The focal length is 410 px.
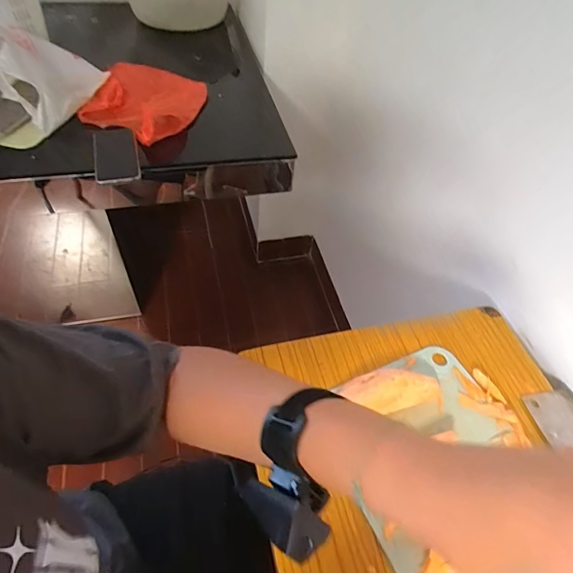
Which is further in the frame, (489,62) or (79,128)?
(489,62)

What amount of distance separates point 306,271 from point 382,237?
346 mm

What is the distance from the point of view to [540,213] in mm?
1329

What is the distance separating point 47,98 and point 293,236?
1.012 meters

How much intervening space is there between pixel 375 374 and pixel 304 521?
277 mm

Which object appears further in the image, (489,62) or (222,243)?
(222,243)

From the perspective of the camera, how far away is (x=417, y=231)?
1.575m

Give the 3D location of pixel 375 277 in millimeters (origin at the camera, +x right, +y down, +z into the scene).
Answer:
(373, -38, 1716)

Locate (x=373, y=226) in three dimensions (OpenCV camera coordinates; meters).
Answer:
(0.341, -0.235, 1.602)

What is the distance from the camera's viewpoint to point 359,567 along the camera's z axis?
1.328 ft

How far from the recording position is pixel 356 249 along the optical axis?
1.663 m

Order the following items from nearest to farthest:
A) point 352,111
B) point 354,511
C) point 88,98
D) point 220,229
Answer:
point 354,511
point 88,98
point 352,111
point 220,229

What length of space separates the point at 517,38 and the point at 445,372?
98.9cm

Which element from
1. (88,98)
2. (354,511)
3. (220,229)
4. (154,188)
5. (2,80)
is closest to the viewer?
(354,511)

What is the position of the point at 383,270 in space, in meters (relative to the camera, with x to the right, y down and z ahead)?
(0.400, -0.065, 1.694)

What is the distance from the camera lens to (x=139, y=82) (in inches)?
36.68

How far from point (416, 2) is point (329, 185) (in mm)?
626

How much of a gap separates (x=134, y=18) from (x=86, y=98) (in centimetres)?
48.1

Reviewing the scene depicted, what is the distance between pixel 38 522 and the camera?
0.248 meters

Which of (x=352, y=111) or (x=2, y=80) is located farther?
(x=352, y=111)

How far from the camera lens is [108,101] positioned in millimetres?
831

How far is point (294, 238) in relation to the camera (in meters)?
1.641

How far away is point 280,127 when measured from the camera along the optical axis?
1334 mm
